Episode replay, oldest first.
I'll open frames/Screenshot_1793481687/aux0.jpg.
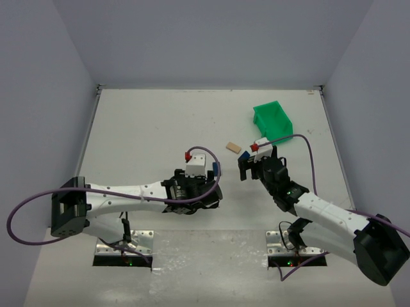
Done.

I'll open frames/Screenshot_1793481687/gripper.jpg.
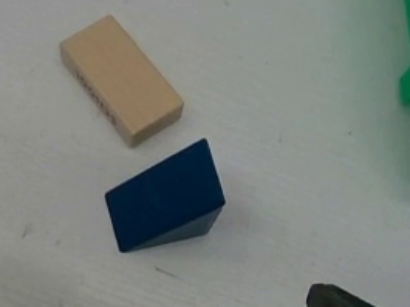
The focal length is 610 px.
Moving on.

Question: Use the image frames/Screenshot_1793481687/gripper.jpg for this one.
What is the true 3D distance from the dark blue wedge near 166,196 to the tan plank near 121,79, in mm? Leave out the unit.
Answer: 63

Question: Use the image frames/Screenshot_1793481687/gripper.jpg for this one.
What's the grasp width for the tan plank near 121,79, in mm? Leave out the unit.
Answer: 31

